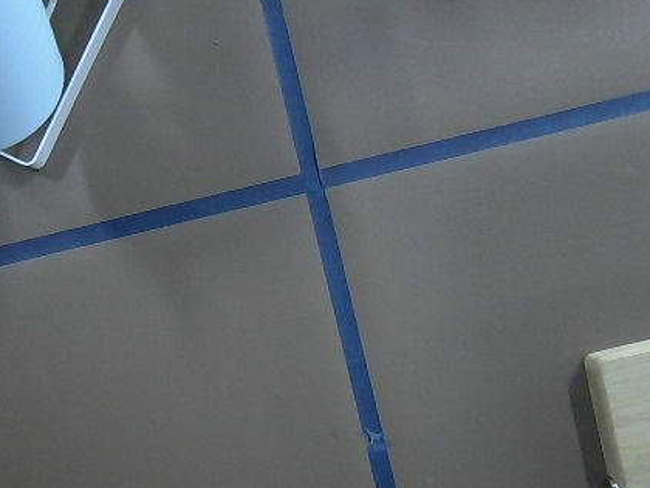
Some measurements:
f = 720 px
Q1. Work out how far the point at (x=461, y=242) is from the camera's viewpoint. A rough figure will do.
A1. about 0.41 metres

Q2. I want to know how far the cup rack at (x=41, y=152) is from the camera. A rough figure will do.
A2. about 0.39 metres

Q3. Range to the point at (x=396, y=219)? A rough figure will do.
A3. about 0.40 metres

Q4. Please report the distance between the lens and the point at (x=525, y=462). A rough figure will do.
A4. about 0.40 metres

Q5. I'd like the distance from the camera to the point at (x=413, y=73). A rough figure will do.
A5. about 0.41 metres

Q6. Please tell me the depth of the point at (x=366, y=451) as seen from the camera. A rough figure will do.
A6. about 0.40 metres

